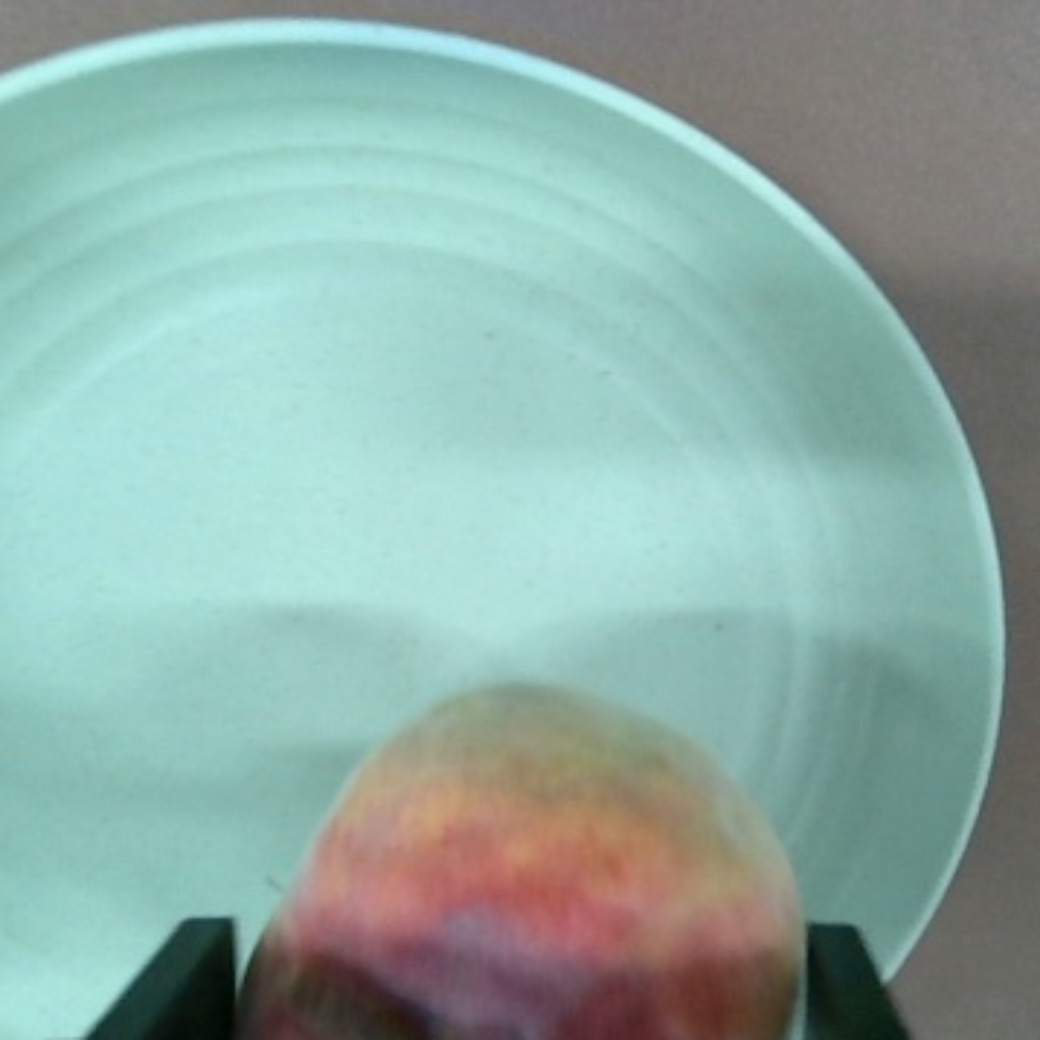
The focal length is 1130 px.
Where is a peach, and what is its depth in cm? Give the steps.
Location: (541, 875)
Edge pixels: (251, 965), (797, 965)
Apparent size = 797 − 251 = 546 px
Actual size ≈ 6.9 cm
Depth = focal length × actual size / apparent size = 1130 × 6.9 / 546 = 14.3 cm
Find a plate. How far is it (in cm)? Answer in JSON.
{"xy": [230, 390], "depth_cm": 18.4}
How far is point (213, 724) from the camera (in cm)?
20.1
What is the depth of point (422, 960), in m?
0.13
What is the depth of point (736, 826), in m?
0.15
